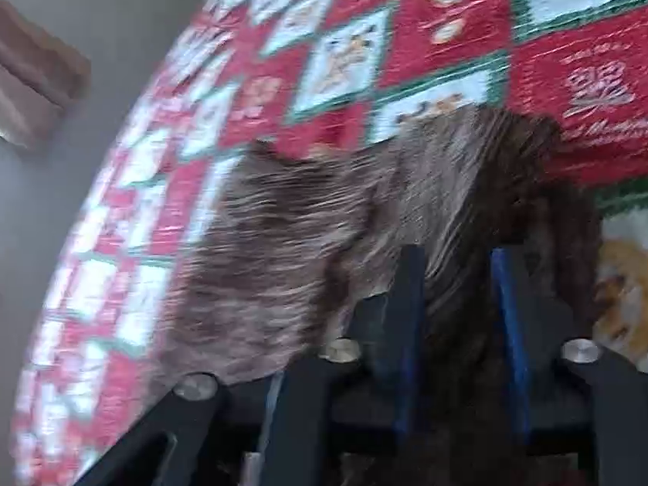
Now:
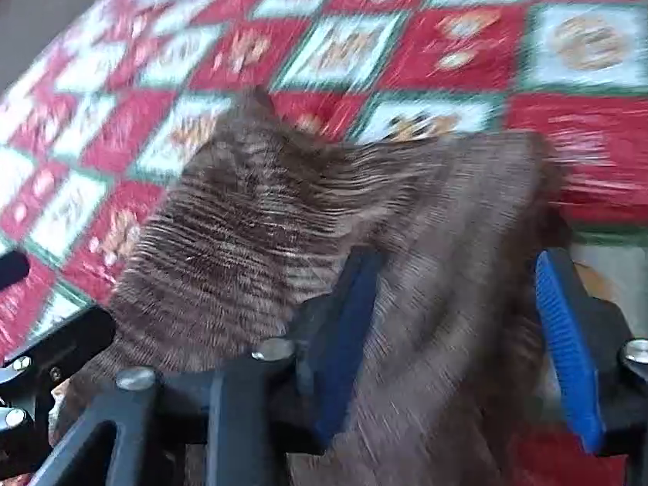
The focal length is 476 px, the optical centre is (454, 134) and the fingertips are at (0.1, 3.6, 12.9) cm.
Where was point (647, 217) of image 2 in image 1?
out of view
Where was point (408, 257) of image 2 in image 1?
[369, 283]
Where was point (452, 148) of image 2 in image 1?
[407, 145]
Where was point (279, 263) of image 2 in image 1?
[265, 306]
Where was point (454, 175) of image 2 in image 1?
[406, 179]
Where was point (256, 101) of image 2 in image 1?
[251, 148]
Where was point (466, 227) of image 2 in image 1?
[422, 237]
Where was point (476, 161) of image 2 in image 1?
[426, 157]
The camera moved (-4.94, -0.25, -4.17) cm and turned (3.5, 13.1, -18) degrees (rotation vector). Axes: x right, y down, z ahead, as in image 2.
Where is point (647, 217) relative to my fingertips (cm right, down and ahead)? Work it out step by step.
In image 1: out of view, so can't triangulate
Depth ≈ 20.5 cm
Right of the camera ≈ 8.9 cm
Down from the camera ≈ 3.8 cm
From the fingertips = (right, down, depth) - fingertips = (8.9, 3.8, 20.5) - (0.1, 3.6, 12.9) = (8.8, 0.2, 7.6) cm
Between the fingers? no
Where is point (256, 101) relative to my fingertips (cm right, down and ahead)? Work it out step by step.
In image 1: (251, 148)
Lens distortion: large, but it mostly cancels out here
Without the rotation = (251, 148) rotated by (-3.5, -13.1, 18) degrees = (110, 90)
Shift in x = 110 - 256 = -146 px
Pixels from centre = 110 - 454 = -344 px
Depth = (focal length × move right - pixels from centre × move ahead) / shift = (476 × (-4.94) - (-344) × (-4.17)) / (-146) = (-2351.44 - 1434.48) / (-146) = -3785.92 / (-146) = 25.9 cm
Right of the camera ≈ -11.5 cm
Down from the camera ≈ -1.9 cm
From the fingertips = (right, down, depth) - fingertips = (-11.5, -1.9, 25.9) - (0.1, 3.6, 12.9) = (-11.6, -5.5, 13.0) cm
Between the fingers? no
